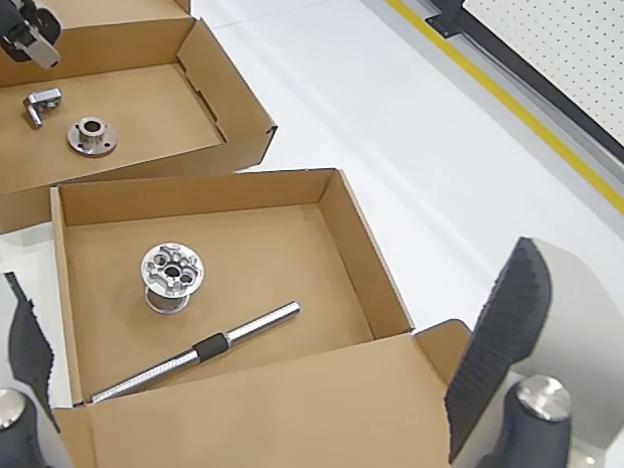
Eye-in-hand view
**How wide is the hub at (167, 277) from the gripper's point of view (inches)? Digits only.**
2.1

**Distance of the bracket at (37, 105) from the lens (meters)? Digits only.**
0.548

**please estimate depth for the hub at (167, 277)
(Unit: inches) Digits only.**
17.8

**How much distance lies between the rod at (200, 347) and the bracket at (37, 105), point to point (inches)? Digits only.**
13.0

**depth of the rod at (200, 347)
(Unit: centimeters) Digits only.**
45.3

